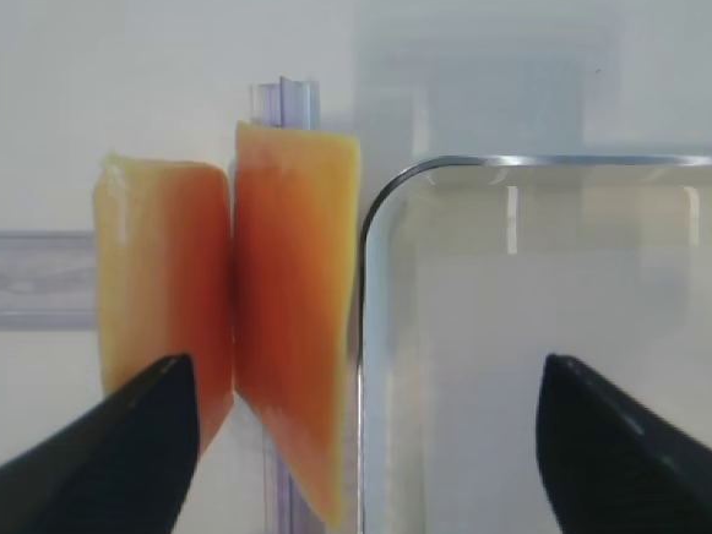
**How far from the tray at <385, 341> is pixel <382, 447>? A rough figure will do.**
0.04 meters

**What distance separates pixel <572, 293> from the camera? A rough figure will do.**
0.21 meters

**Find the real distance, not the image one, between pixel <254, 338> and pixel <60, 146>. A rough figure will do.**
0.10 meters

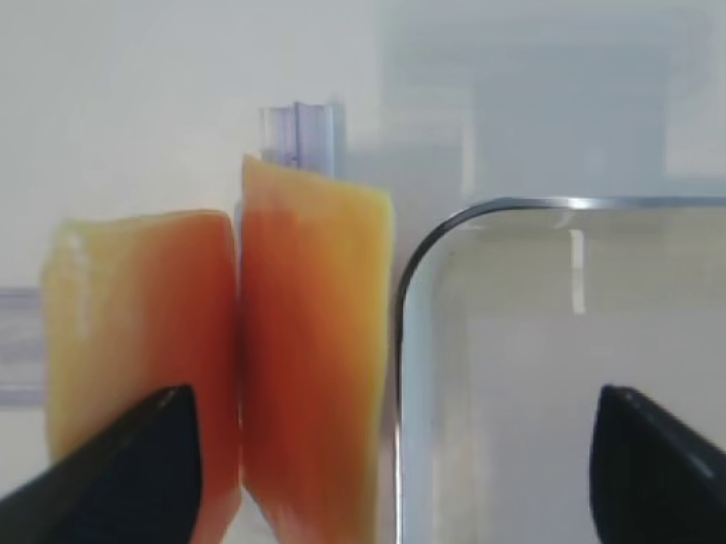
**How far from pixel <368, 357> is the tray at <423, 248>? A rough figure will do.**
0.08 meters

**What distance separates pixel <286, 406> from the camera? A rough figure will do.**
0.15 meters

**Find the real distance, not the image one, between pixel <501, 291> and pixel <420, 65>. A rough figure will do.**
0.07 meters

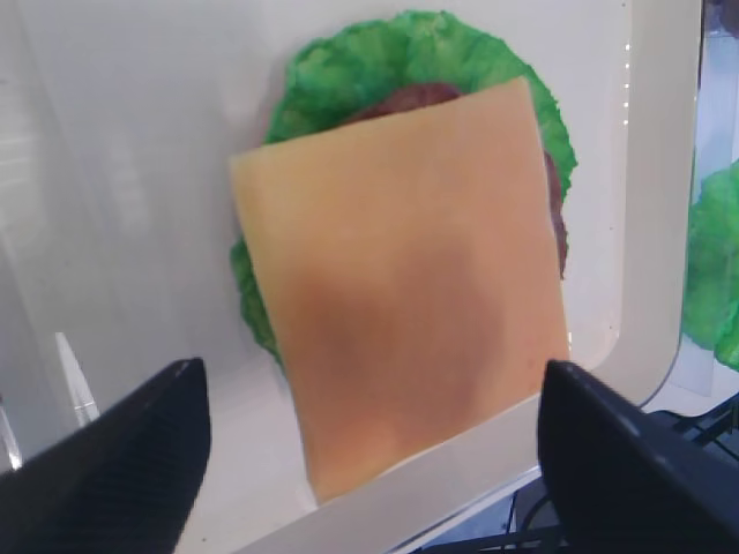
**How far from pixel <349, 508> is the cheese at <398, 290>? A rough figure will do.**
0.11 meters

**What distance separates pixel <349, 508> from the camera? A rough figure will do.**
0.21 meters

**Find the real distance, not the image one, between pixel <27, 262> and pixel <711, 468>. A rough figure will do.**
0.15 meters

